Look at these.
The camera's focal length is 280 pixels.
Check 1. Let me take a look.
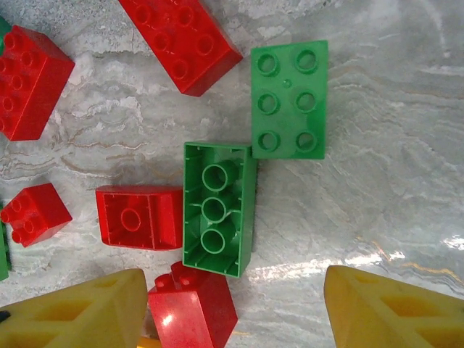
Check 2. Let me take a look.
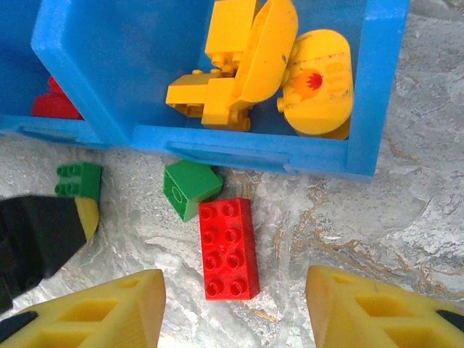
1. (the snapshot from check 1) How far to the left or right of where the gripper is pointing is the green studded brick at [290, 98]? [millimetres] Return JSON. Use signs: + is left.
{"left_mm": -23}
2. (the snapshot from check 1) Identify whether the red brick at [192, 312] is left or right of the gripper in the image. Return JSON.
{"answer": "left"}
